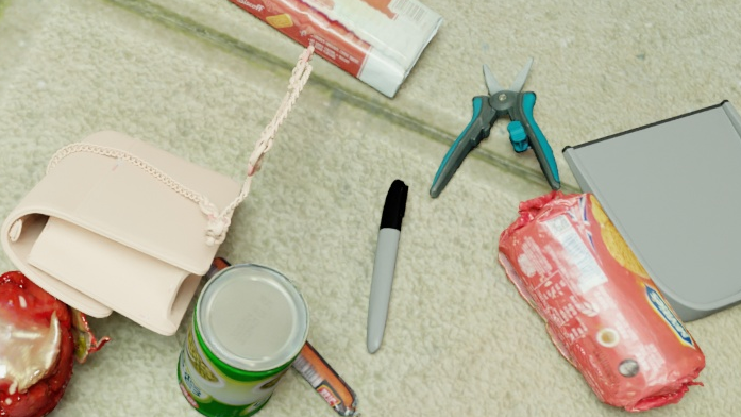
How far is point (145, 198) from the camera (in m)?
0.532
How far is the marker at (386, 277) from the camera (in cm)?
69.6
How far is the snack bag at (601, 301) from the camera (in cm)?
68.9
